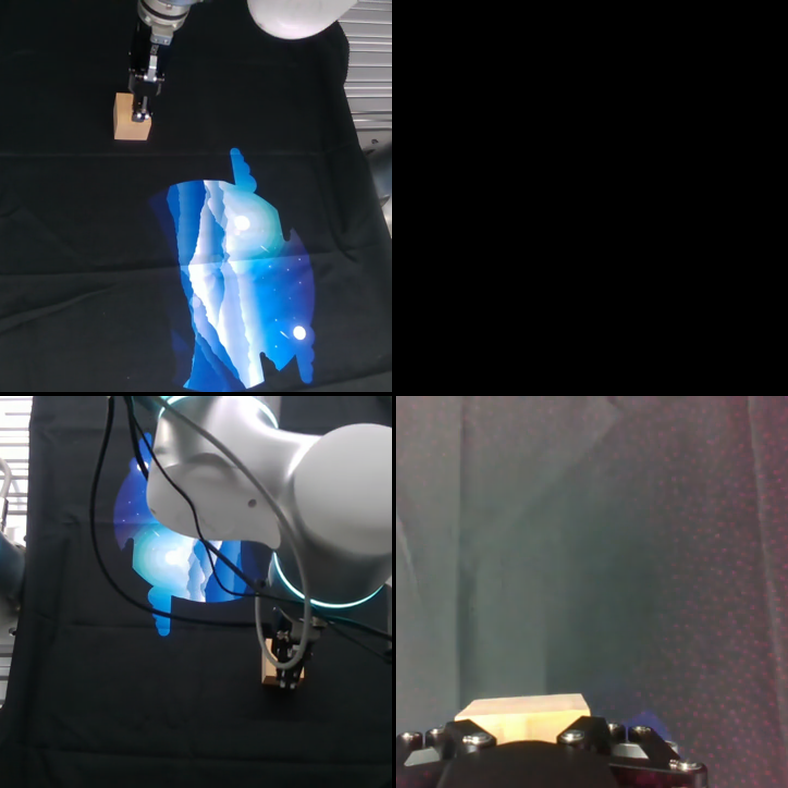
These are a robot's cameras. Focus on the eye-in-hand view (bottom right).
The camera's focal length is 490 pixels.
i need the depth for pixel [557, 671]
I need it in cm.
33.9 centimeters
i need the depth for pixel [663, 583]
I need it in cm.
35.4 centimeters
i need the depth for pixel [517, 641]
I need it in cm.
33.8 centimeters
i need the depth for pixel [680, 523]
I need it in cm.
36.0 centimeters
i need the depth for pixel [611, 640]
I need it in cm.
34.6 centimeters
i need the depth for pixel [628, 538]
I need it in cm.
35.5 centimeters
